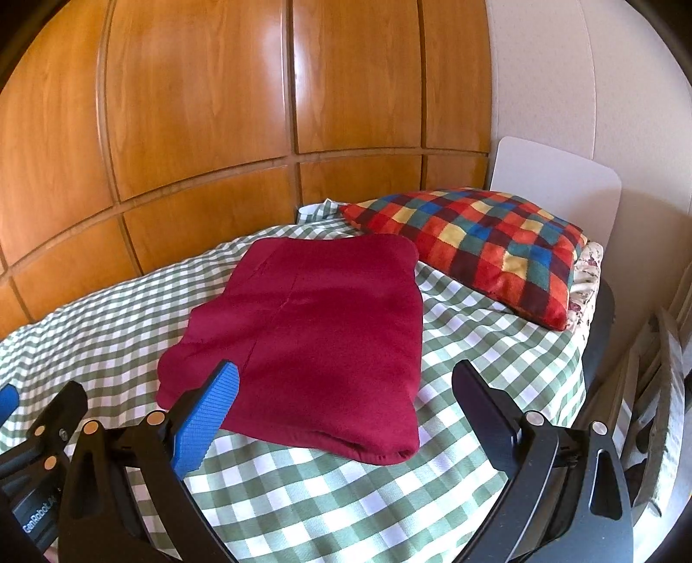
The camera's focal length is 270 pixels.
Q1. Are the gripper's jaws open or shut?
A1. Wide open

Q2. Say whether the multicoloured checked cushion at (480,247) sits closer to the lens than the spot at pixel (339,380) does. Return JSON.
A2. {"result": false}

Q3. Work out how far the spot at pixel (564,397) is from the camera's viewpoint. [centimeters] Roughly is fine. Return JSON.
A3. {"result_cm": 19}

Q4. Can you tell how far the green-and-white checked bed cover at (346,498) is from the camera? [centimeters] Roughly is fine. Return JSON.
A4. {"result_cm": 14}

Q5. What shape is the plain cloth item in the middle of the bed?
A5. It is roughly rectangular, with rounded corners.

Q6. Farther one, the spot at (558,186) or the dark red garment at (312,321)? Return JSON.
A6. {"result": "spot at (558,186)"}

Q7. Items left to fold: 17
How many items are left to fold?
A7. There are 17 items left to fold.

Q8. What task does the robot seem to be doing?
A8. It seems to be folding or handling a piece of cloth on a bed.

